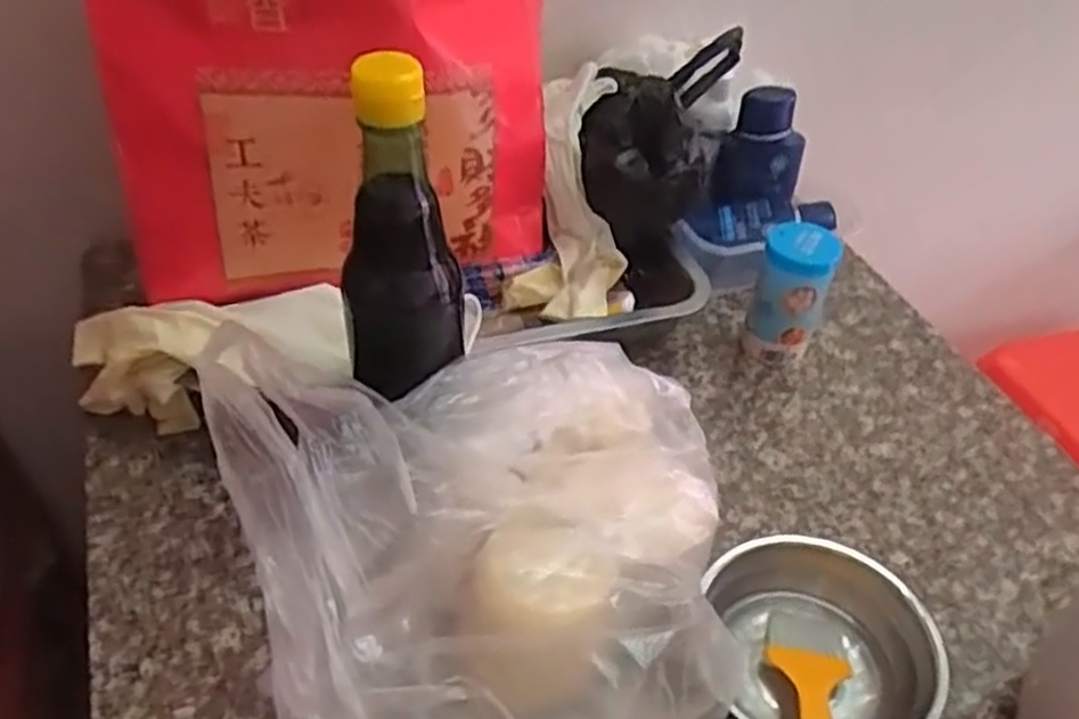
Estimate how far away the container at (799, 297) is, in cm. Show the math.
Edges: (809, 222), (777, 355)
True size ≈ 9.5 cm
Size in pixels = sqrt((809 - 777)^2 + (355 - 222)^2) = 137 px
Focal length ≈ 840 px
Distance = focal length * true size / size in pixels = 840 * 9.5 / 137 = 58.2 cm
